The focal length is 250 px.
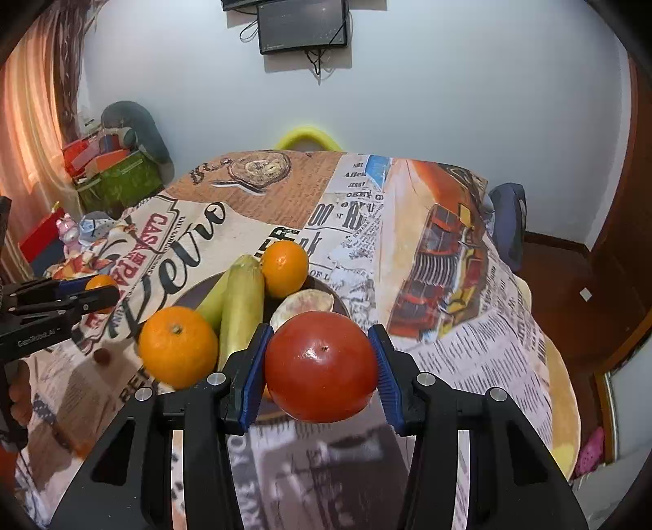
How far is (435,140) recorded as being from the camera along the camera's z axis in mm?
1015

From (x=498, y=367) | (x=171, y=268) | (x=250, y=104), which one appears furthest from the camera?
(x=250, y=104)

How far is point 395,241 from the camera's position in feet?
1.076

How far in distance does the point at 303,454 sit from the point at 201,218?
0.370 metres

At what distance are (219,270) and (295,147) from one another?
102.4 centimetres

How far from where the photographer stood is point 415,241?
1.051 ft

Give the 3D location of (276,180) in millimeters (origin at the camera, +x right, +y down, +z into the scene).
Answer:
(-82, -174, 463)

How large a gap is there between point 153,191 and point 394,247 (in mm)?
1615

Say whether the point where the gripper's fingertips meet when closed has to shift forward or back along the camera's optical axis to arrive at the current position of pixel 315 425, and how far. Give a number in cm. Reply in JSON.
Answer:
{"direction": "forward", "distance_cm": 4.7}

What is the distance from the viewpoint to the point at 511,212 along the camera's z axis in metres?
0.932

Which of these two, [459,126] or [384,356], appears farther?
[459,126]

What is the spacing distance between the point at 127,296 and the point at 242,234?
0.656 ft

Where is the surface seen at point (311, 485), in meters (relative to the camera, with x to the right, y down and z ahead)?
(-0.005, 0.161, 0.137)

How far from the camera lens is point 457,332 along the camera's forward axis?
0.734ft

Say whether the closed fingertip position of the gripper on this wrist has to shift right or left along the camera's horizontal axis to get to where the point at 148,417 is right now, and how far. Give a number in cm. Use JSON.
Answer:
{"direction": "left", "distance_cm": 5.1}

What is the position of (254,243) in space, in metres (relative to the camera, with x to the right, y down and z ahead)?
(-0.096, -0.040, 0.366)

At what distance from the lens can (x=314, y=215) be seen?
1.327 ft

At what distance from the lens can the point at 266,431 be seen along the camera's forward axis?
0.169m

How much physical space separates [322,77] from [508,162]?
1.040 meters

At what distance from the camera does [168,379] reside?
150mm

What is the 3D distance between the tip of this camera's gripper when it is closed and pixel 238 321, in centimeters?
9.5

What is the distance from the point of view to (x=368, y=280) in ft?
0.950

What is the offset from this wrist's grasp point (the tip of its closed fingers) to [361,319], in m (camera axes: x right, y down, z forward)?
(0.043, 0.014, 0.125)

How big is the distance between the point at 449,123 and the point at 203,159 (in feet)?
4.405

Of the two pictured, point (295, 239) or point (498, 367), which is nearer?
point (498, 367)

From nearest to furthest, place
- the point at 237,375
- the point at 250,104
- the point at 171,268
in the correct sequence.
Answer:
the point at 237,375 → the point at 171,268 → the point at 250,104

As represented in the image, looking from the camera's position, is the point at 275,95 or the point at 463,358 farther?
the point at 275,95
